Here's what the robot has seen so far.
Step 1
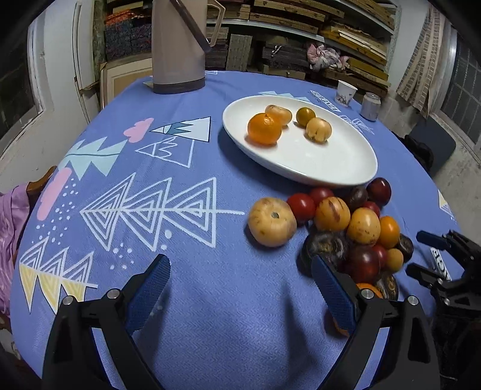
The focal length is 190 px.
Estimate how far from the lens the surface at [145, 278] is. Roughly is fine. I'd say 82mm.
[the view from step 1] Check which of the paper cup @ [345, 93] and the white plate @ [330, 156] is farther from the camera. The paper cup is further away.
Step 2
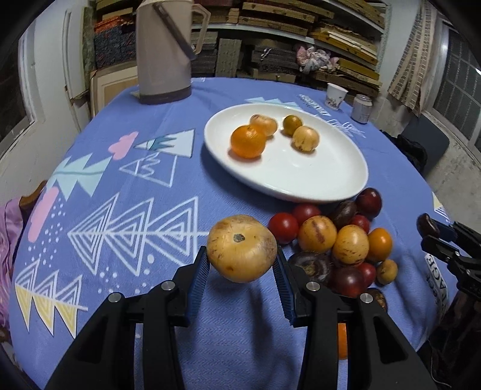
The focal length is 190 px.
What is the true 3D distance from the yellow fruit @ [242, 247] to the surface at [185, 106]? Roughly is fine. The distance is about 414mm.
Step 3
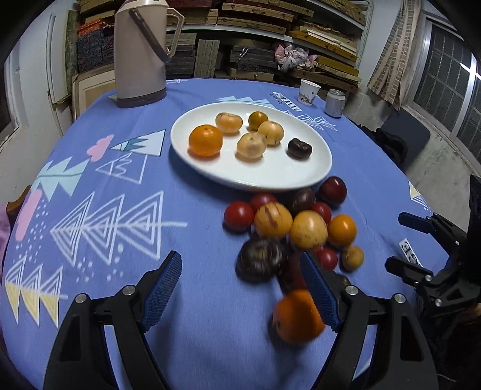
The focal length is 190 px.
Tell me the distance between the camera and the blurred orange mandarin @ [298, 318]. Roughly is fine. The depth is 106mm.
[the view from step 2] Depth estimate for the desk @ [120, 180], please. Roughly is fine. About 214mm from the camera.
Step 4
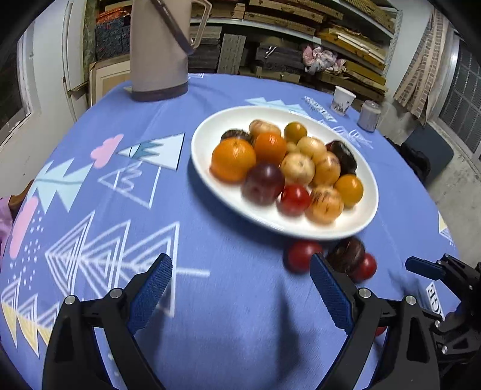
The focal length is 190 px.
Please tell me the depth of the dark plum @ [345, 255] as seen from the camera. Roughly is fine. Looks like 139mm.
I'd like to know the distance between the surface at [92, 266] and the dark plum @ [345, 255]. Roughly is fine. ~234mm
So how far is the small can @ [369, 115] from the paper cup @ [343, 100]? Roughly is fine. Around 94mm.
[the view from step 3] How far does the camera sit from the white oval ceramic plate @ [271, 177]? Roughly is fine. The camera is 251mm from the white oval ceramic plate @ [271, 177].
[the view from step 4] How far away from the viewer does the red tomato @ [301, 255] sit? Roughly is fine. It's roughly 145mm from the lens.
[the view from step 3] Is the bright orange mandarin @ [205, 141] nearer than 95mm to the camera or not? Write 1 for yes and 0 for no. 0
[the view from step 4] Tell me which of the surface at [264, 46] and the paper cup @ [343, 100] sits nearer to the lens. The paper cup @ [343, 100] is in front.
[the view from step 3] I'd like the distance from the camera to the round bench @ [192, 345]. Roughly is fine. Roughly 114mm.
